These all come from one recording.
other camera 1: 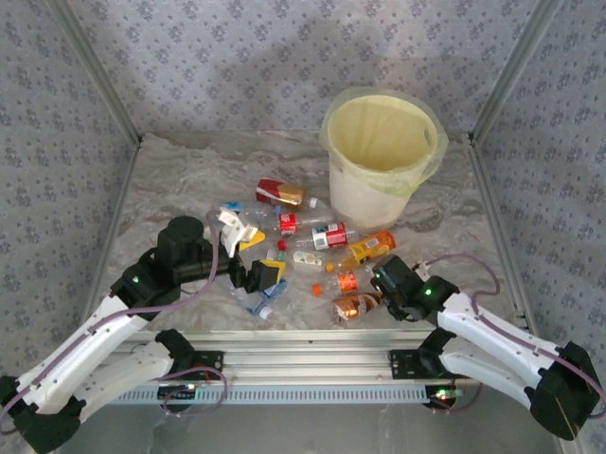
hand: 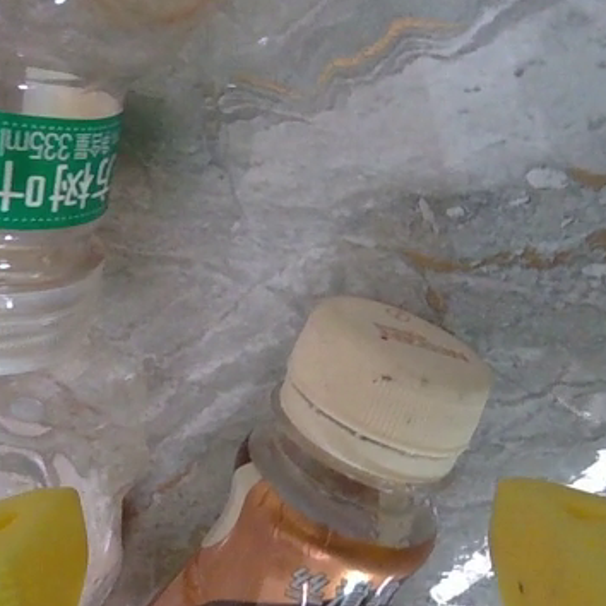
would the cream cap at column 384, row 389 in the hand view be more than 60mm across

nope

